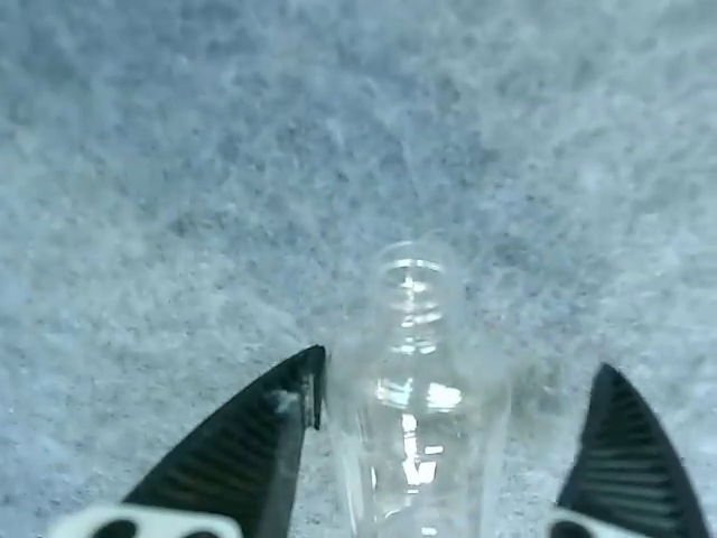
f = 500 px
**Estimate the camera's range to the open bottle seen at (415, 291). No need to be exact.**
12 cm

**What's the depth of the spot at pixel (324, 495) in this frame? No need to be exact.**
17 cm

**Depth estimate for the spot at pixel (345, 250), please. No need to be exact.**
12 cm

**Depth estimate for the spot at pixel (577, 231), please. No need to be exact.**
11 cm

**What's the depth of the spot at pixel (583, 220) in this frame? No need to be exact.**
11 cm

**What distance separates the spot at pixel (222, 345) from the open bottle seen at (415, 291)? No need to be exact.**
6 cm

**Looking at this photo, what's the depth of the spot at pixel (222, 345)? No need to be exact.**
14 cm

